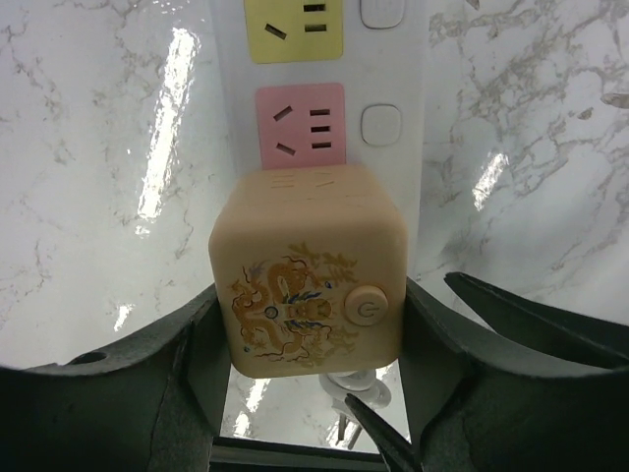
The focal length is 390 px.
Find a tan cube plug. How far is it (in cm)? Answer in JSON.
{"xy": [307, 265], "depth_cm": 10.8}
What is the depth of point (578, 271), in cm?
25.8
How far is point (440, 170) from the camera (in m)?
0.209
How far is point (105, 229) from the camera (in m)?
0.195
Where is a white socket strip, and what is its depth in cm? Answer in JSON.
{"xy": [392, 59], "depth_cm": 14.3}
